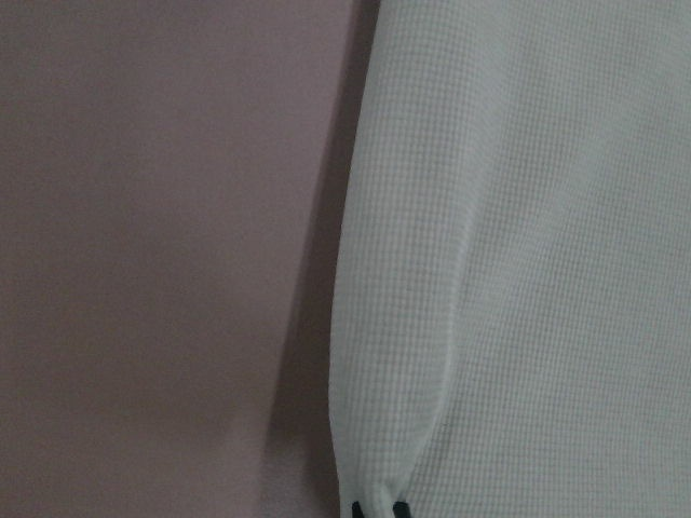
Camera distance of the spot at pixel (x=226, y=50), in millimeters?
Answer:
Maybe 161 millimeters.
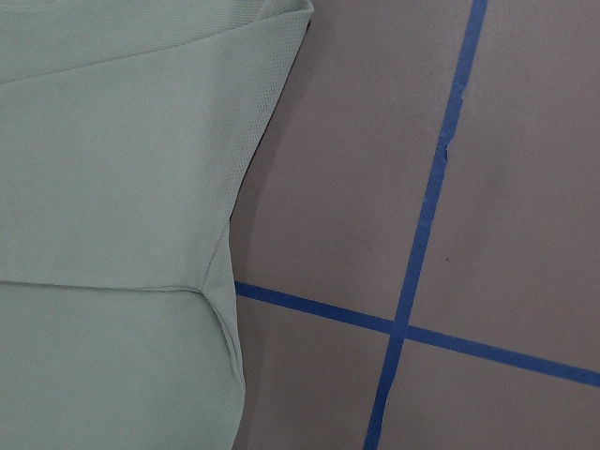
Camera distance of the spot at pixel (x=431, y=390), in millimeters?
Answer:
Maybe 310 millimeters.
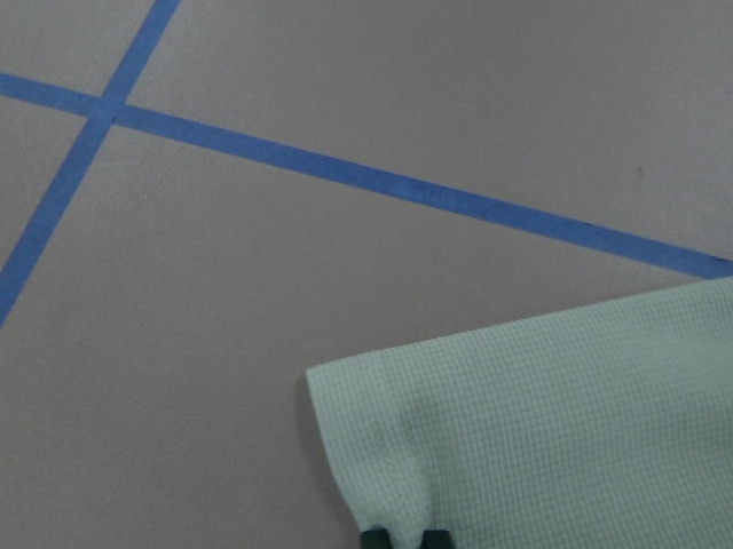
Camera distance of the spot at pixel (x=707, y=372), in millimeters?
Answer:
Maybe 170 millimeters.
